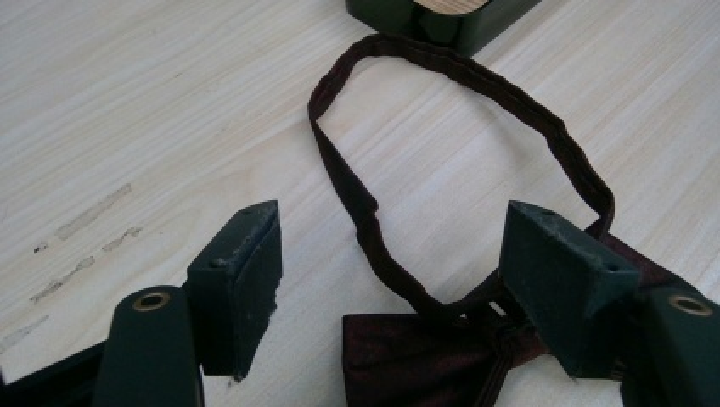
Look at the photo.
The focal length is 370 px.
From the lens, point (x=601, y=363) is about 68 mm away.
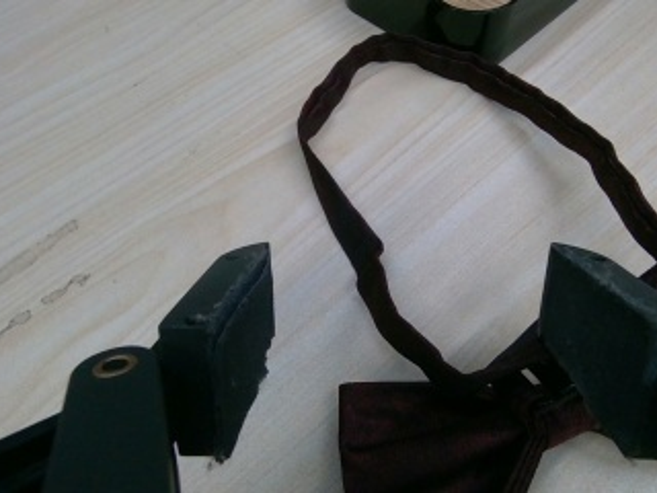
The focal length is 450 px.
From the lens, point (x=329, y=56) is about 214 mm away.
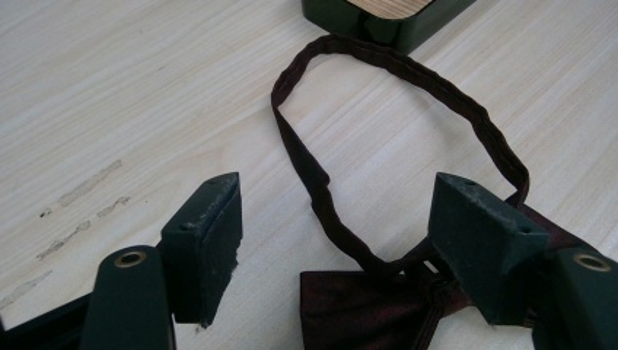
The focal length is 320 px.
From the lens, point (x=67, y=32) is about 256 mm away.
